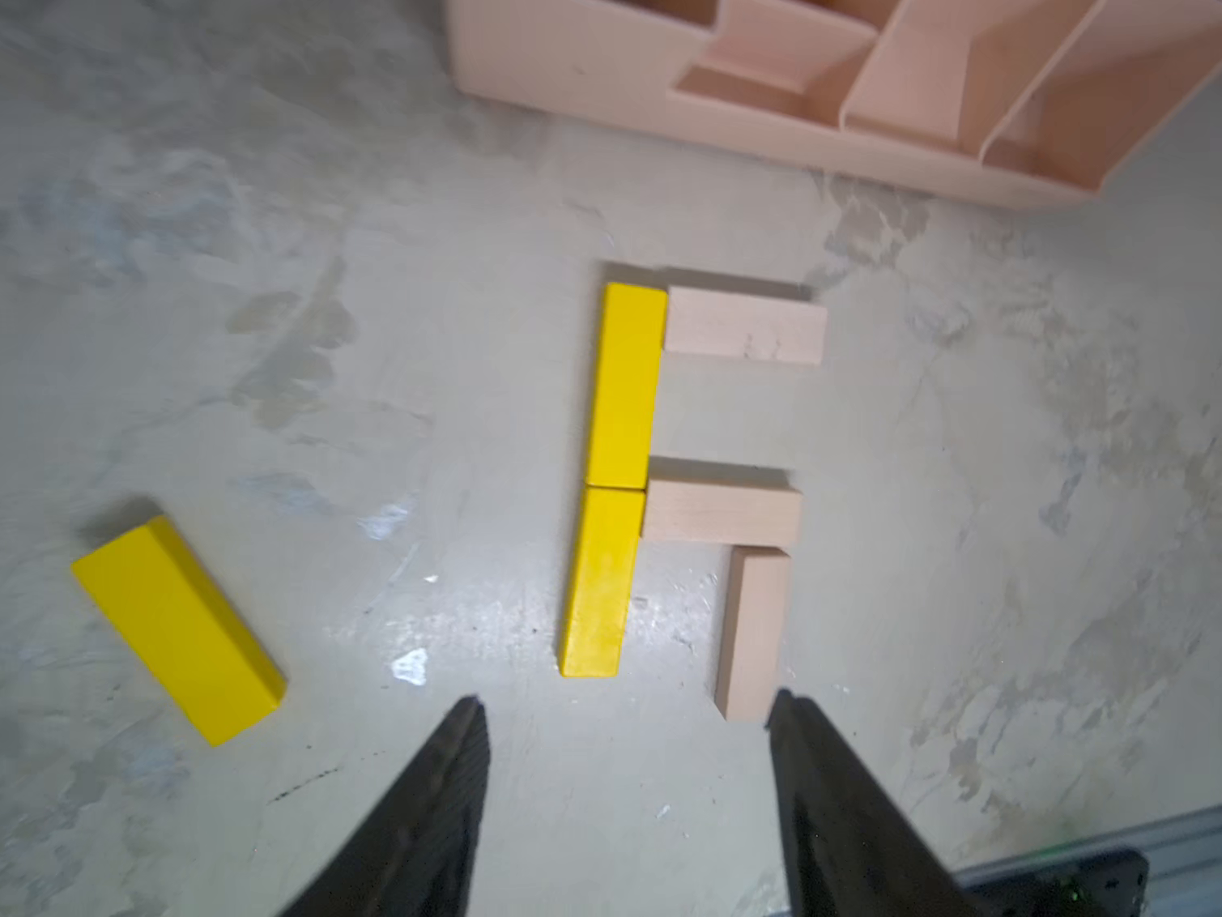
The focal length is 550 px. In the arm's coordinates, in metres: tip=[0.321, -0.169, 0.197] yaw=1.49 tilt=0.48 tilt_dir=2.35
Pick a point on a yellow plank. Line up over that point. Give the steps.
Yellow plank: pixel (144, 577)
Where the gripper would land: (531, 491)
Offset right in the image: about -0.149 m
Offset up in the image: about -0.019 m
Image right, in the arm's axes = (cos(yaw), sin(yaw)) = (cos(1.49), sin(1.49)) = (0.081, 0.997)
Image up, in the arm's axes = (-sin(yaw), cos(yaw)) = (-0.997, 0.081)
Move = offset right * image right + offset up * image up = -0.149 * (0.081, 0.997) + (-0.019) * (-0.997, 0.081) = (0.007, -0.150) m
Target = tip + move = (0.321, -0.169) + (0.007, -0.150) = (0.328, -0.319) m
Length of the move = sqrt(0.007^2 + (-0.150)^2) = 0.150 m
Already lined up (within 0.02 m)? 0.150 >= 0.02, so no
